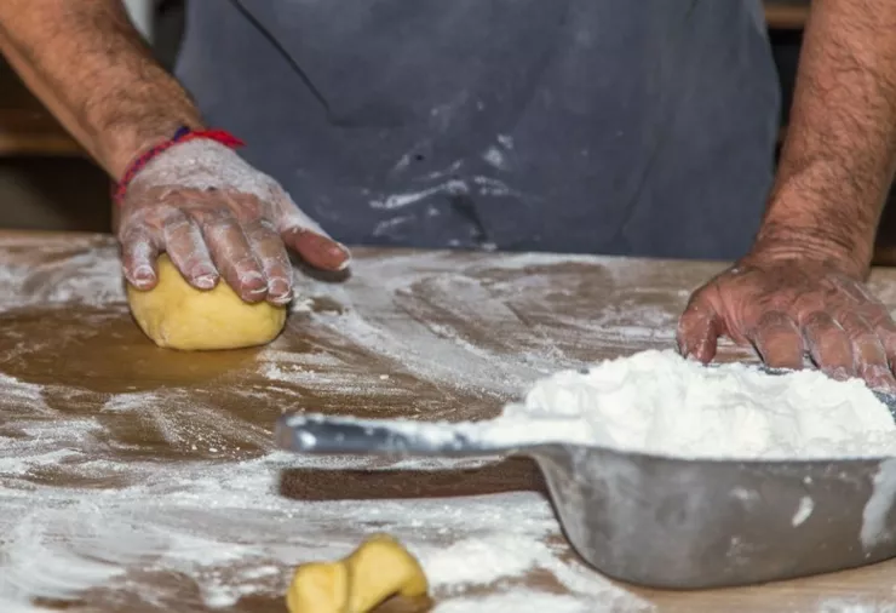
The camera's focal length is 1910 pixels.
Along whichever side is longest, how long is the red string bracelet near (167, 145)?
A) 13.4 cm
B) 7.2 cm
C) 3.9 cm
B)

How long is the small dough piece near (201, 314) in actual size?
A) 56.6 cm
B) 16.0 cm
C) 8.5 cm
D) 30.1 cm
C)

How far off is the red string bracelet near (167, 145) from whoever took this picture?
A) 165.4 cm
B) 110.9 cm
B)

